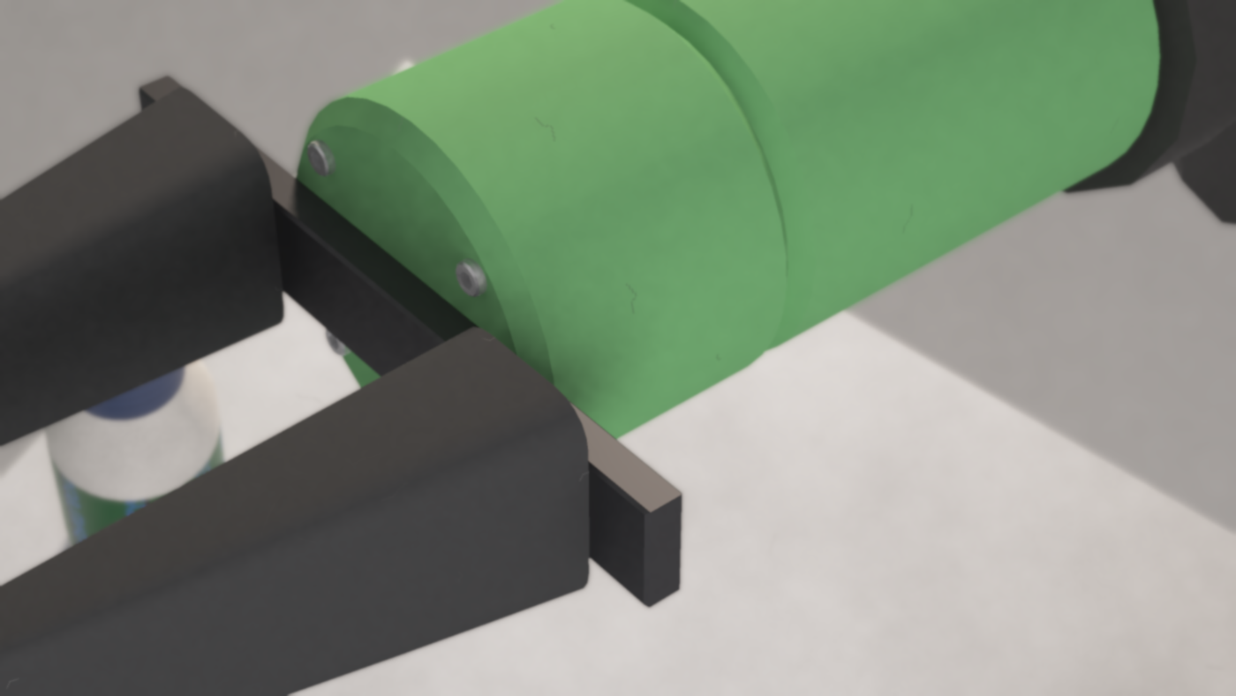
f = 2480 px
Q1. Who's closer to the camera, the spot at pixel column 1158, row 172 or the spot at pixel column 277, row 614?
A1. the spot at pixel column 277, row 614

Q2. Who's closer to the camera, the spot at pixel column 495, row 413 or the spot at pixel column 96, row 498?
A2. the spot at pixel column 495, row 413

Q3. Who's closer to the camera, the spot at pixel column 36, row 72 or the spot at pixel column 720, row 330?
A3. the spot at pixel column 720, row 330

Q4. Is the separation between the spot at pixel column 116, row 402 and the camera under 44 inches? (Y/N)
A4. Y

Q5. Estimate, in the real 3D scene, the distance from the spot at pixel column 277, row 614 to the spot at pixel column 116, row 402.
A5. 12.2 inches

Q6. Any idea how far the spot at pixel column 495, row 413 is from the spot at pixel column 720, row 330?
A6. 2.0 inches

